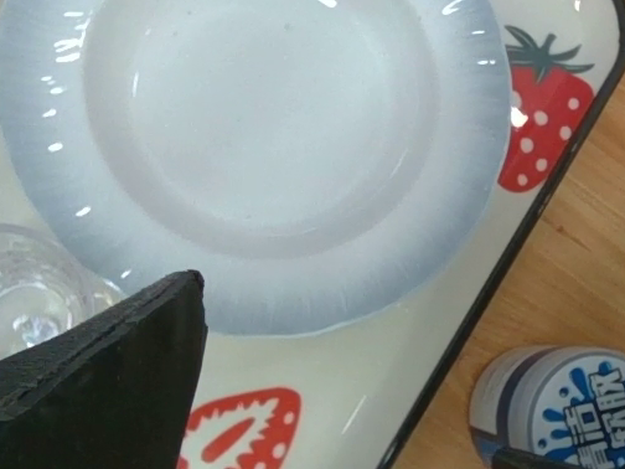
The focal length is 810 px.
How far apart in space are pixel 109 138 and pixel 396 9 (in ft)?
0.446

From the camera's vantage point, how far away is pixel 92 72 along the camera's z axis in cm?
33.7

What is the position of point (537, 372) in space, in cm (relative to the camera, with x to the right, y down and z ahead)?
(9.1, 5.6, 31.8)

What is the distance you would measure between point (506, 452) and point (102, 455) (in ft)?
0.700

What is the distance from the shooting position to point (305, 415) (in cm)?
36.0

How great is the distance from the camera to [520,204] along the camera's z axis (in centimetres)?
37.9

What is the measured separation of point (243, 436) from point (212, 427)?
14 millimetres

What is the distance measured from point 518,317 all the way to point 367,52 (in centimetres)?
14.5

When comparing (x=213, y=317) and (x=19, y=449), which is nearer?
(x=19, y=449)

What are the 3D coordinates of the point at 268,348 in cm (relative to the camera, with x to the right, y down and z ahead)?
(-1.8, 4.9, 36.1)

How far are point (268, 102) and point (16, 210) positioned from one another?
4.43 inches

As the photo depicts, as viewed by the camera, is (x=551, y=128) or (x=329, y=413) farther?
(x=551, y=128)

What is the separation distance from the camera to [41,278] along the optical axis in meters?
0.342

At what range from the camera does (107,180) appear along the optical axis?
328 millimetres

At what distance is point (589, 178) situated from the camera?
39.5 centimetres

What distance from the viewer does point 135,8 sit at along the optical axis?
348 mm

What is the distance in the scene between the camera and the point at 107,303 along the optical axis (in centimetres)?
34.3

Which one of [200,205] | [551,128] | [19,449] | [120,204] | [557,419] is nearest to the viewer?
[19,449]

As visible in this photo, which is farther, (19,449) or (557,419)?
(557,419)

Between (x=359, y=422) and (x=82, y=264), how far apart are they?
0.136m

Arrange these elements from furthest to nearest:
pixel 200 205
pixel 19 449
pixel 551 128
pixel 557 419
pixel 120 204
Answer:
pixel 551 128, pixel 200 205, pixel 120 204, pixel 557 419, pixel 19 449

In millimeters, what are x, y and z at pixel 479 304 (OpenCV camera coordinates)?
(77, 32, 363)

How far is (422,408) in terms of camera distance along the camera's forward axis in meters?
0.354
